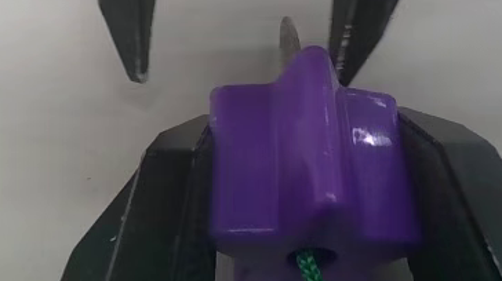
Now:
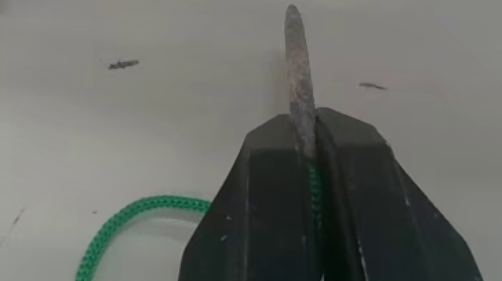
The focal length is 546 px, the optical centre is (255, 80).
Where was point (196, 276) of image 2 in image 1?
on the gripper
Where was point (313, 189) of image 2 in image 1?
on the gripper
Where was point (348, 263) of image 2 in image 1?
on the gripper
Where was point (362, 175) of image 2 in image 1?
on the gripper
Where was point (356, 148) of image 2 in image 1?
on the gripper
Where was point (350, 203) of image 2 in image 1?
on the gripper
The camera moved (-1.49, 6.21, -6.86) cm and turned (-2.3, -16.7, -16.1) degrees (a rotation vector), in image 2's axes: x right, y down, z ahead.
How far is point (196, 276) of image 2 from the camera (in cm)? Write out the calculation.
In image 1: it moves with the camera, so can't triangulate
Depth ≈ 6.5 cm
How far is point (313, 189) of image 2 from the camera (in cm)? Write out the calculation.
In image 1: it moves with the camera, so can't triangulate
Depth ≈ 7.9 cm
